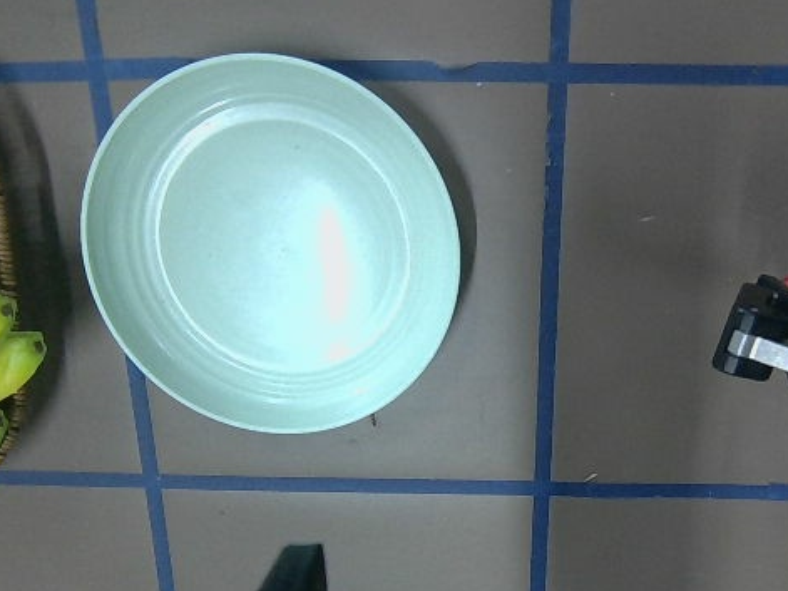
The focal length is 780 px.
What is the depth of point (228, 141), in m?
0.402
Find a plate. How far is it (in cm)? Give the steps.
Location: (273, 248)
Endpoints: (95, 156), (445, 331)
Size in pixels = sqrt((445 - 95)**2 + (331 - 156)**2) = 391 px
Actual size ~ 19.4 cm
Distance from the camera = focal length * actual size / size in pixels = 780 * 19.4 / 391 = 38.7 cm
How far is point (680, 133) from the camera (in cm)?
40.4
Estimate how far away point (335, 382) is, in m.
0.440
